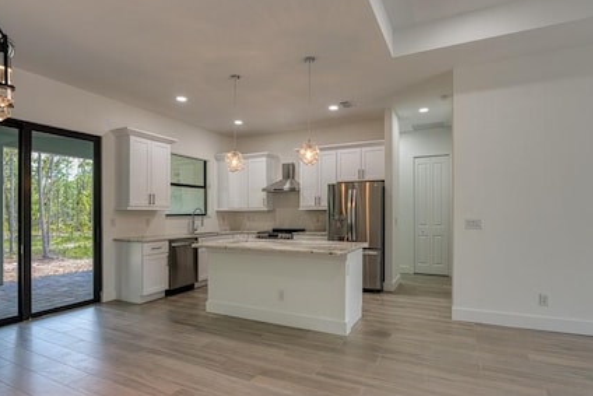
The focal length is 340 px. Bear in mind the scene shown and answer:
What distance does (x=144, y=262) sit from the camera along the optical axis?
16.2ft

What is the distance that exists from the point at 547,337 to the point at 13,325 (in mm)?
5886

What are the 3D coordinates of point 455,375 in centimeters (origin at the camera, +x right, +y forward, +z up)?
(127, 274, -141)

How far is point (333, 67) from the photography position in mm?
4078

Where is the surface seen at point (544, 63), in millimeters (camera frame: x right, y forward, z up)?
(2722, 3719, 1477)

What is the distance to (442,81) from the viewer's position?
178 inches

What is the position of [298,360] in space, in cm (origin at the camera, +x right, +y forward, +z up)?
(2, 302, -142)

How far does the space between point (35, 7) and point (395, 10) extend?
324 centimetres

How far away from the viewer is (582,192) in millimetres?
3587

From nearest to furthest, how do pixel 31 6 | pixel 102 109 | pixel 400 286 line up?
pixel 31 6 < pixel 102 109 < pixel 400 286

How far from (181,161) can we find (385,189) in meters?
3.90

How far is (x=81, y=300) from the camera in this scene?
4.78 m

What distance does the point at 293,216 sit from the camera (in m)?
7.04

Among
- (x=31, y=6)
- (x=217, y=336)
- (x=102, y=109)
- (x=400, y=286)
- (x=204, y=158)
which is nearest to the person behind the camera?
(x=31, y=6)

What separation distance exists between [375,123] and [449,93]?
64.9 inches

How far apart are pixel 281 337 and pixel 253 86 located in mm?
3211

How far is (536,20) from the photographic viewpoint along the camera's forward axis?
10.4 ft

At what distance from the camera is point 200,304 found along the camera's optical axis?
486cm

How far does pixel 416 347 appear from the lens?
330 centimetres

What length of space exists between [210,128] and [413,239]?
484 centimetres

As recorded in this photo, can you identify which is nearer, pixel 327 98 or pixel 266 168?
pixel 327 98

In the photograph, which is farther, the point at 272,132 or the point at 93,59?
the point at 272,132

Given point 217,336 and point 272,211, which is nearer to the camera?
point 217,336
